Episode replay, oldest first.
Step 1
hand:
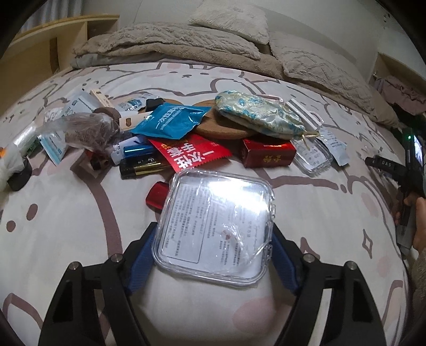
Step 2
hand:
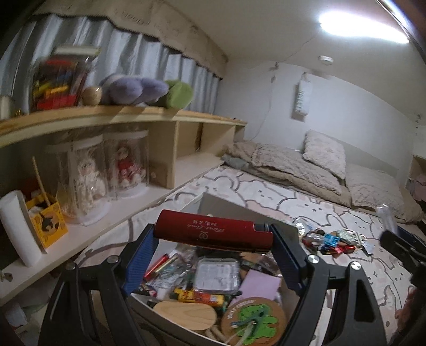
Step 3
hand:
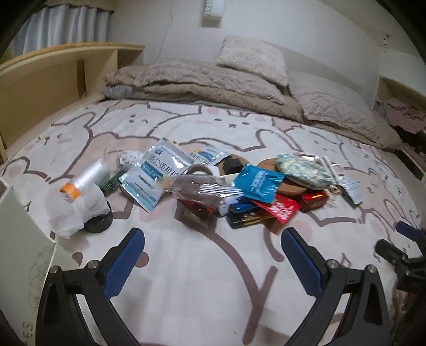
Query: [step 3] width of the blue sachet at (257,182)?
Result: 6 cm
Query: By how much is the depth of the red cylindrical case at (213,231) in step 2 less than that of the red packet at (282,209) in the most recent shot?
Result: 10 cm
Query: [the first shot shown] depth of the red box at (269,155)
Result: 15 cm
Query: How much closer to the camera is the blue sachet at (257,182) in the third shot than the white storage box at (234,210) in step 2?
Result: 18 cm
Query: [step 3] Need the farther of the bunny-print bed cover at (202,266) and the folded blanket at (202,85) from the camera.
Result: the folded blanket
